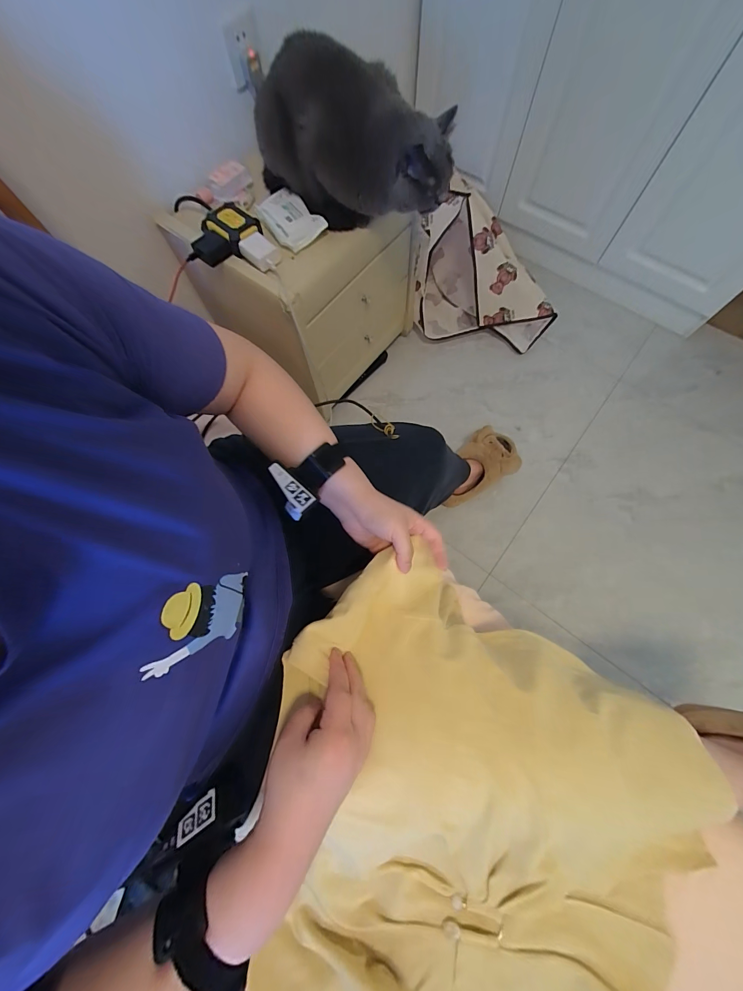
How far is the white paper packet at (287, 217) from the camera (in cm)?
71.4
